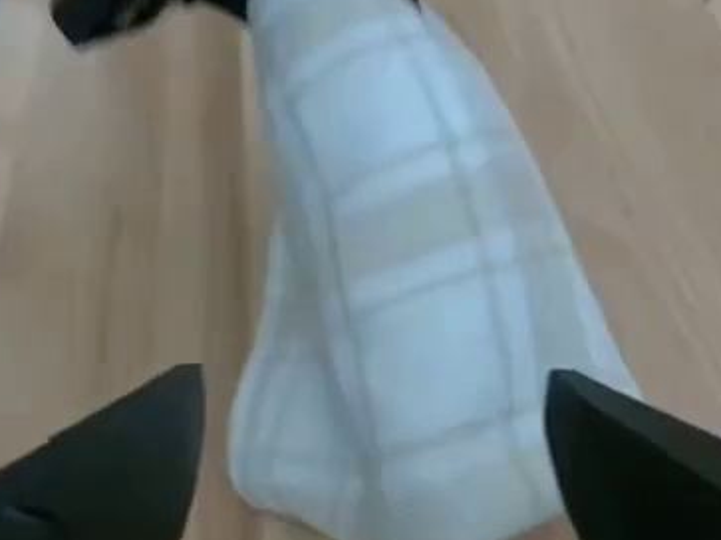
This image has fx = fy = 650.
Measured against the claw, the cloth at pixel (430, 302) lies right.
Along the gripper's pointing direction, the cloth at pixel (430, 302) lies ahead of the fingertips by 2.5 in.
